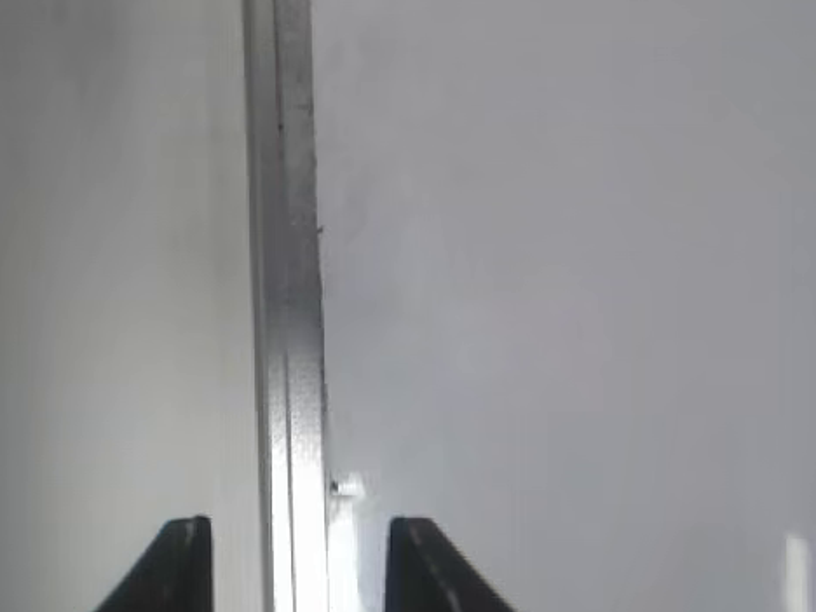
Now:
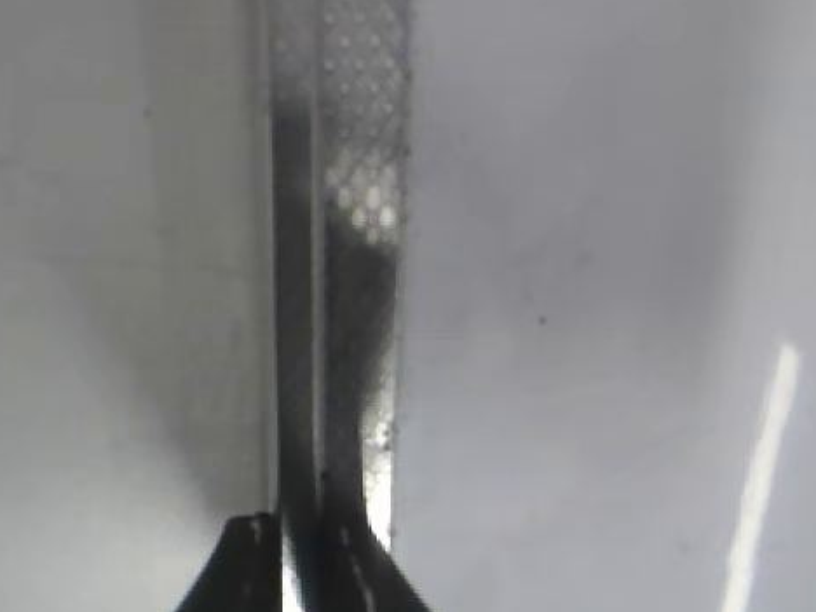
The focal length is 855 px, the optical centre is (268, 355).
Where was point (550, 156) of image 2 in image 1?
[391, 8]
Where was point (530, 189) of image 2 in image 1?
[385, 22]
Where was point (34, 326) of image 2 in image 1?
[178, 68]
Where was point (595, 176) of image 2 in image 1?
[411, 17]
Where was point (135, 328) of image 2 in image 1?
[219, 78]
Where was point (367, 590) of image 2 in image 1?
on the gripper
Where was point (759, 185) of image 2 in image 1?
[482, 22]
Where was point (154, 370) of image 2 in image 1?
[226, 98]
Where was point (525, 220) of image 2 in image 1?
[384, 35]
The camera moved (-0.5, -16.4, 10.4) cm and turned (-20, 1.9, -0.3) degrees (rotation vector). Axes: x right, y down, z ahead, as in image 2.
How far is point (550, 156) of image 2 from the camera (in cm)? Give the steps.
Match in image 1: (391, 8)
Lens distortion: small
Corrected for the turn = (391, 8) rotated by (20, -1.9, 0.3) degrees = (392, -413)
Shift in y = -413 - 156 = -569 px
Pixels from centre = -413 - 355 = -768 px
Depth = (focal length · move down - pixels from centre · move ahead) / shift = (855 · (-16.4) - (-768) · 10.4) / (-569) = (-14022 - (-7987.2)) / (-569) = -6034.8 / (-569) = 10.6 cm
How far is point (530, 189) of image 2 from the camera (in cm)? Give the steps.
Match in image 1: (385, 22)
Lens distortion: small
Corrected for the turn = (385, 22) rotated by (20, -1.9, 0.3) degrees = (383, -392)
Shift in y = -392 - 189 = -581 px
Pixels from centre = -392 - 355 = -747 px
Depth = (focal length · move down - pixels from centre · move ahead) / shift = (855 · (-16.4) - (-747) · 10.4) / (-581) = (-14022 - (-7768.8)) / (-581) = -6253.2 / (-581) = 10.8 cm
